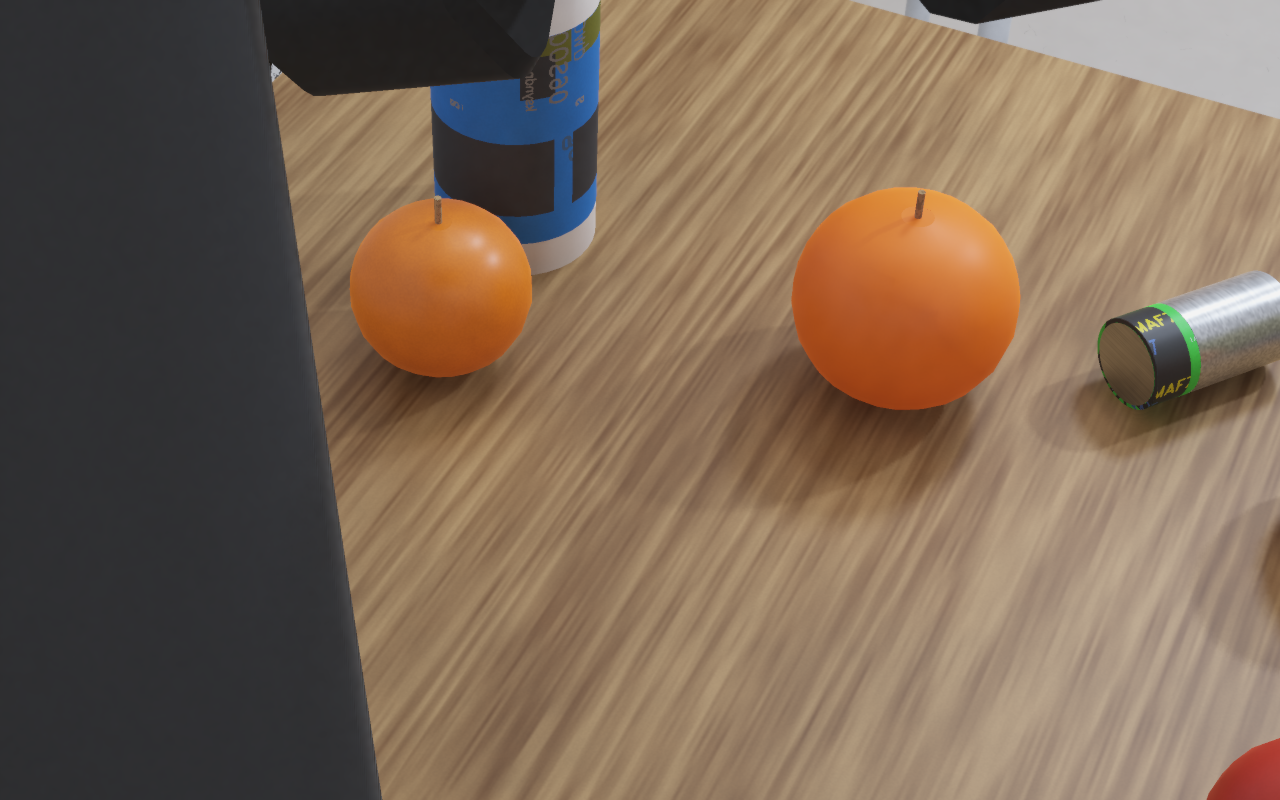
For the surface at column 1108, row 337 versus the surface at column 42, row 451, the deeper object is the surface at column 1108, row 337.
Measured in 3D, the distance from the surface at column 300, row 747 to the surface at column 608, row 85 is 59.4 centimeters.
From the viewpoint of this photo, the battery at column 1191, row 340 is 70.7 centimeters away.
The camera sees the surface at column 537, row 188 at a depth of 74.0 centimeters.
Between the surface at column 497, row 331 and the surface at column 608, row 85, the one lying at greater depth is the surface at column 608, row 85.
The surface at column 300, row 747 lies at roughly 29.0 centimeters from the camera.
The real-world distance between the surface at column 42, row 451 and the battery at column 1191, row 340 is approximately 52.4 centimeters.
